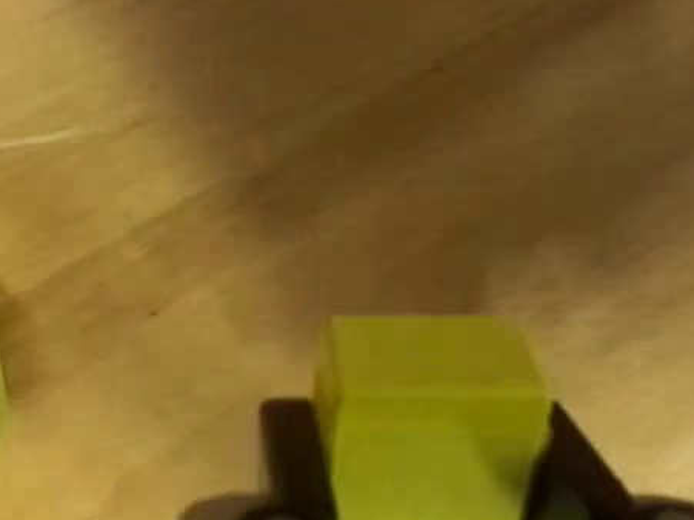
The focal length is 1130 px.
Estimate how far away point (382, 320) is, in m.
0.166
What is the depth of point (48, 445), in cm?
21.5
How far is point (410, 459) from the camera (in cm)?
15.0
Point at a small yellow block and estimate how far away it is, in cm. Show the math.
Position in the image: (436, 477)
Edge pixels: (326, 457), (542, 457)
Size in pixels = 542 − 326 = 216 px
Actual size ≈ 2.9 cm
Depth = focal length × actual size / size in pixels = 1130 × 2.9 / 216 = 15.2 cm
